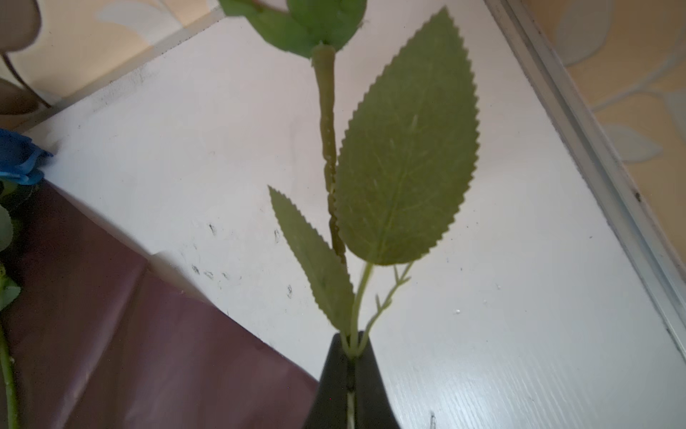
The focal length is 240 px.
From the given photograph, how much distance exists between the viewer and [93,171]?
0.245 m

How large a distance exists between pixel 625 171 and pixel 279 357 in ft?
1.110

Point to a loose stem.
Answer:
(328, 141)

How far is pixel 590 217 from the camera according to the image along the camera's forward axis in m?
0.177

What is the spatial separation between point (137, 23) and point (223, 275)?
0.880 feet

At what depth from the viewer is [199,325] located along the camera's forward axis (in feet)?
0.688

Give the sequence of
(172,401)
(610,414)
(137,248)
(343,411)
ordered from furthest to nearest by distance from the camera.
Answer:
(137,248) > (172,401) > (610,414) > (343,411)

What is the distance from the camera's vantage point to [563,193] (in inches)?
7.14

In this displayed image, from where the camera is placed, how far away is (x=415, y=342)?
0.183 m

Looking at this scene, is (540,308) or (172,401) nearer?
(540,308)

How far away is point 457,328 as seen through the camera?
18.0cm

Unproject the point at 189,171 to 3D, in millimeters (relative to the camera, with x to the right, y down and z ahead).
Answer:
(-153, -34, 228)

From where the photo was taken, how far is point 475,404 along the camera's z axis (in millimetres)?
173

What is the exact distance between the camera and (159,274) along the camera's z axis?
22.1 cm

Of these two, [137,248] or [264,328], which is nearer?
[264,328]

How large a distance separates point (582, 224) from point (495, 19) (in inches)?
6.67

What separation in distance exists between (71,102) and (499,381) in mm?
487

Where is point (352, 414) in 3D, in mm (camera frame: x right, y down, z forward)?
(1, 52, 65)
